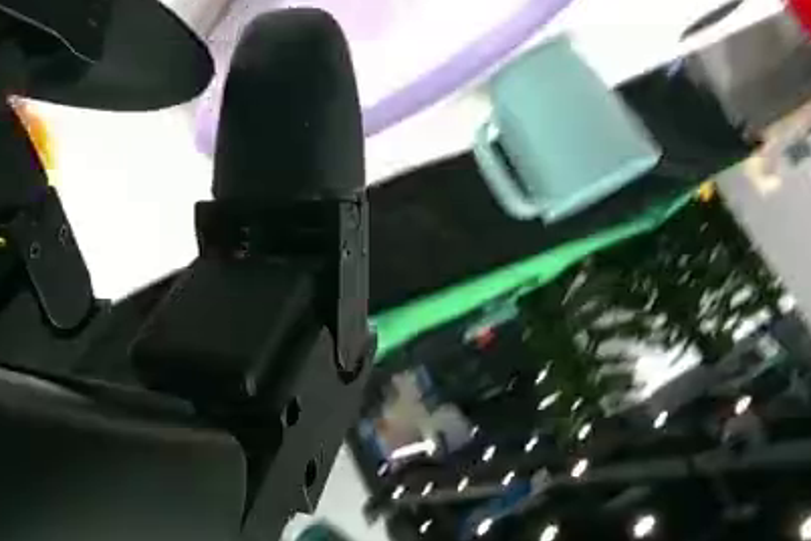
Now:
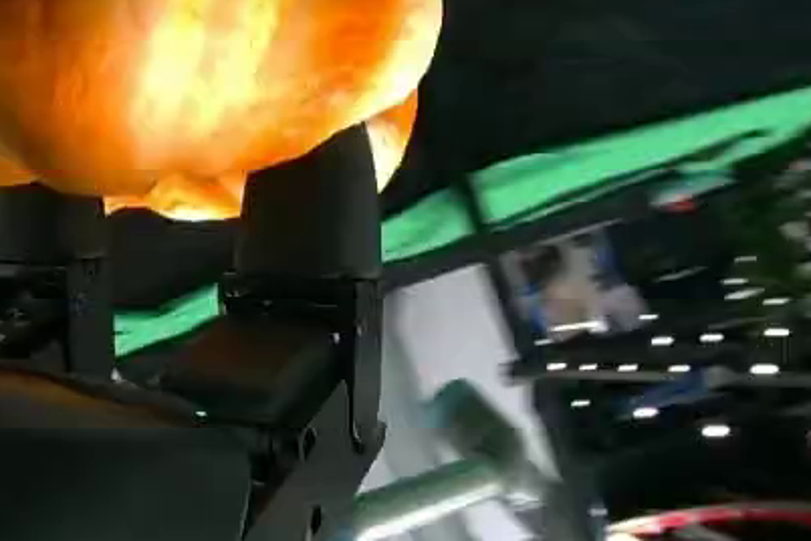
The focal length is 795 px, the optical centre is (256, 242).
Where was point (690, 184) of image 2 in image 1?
[487, 320]
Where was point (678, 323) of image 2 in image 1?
[500, 437]
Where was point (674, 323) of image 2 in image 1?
[496, 437]
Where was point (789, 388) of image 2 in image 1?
[604, 483]
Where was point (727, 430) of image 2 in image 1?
[557, 533]
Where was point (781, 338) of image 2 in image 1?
[587, 438]
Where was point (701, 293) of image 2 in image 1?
[514, 407]
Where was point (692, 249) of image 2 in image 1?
[502, 367]
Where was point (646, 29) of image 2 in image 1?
[436, 214]
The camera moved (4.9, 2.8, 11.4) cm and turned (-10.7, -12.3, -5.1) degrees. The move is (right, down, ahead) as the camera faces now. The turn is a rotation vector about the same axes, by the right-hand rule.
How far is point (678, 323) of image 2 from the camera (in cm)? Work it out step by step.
Match in image 1: (500, 437)
Lens distortion: small
Corrected for the turn = (500, 437) rotated by (10.7, 12.3, 5.1) degrees = (678, 325)
Shift in y = 325 - 323 = 2 px, too small to triangulate
Estimated depth ≈ 365.2 cm
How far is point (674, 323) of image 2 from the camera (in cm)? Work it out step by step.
Match in image 1: (496, 437)
Lens distortion: small
Corrected for the turn = (496, 437) rotated by (10.7, 12.3, 5.1) degrees = (674, 324)
Shift in y = 324 - 323 = 1 px, too small to triangulate
Estimated depth ≈ 365.0 cm
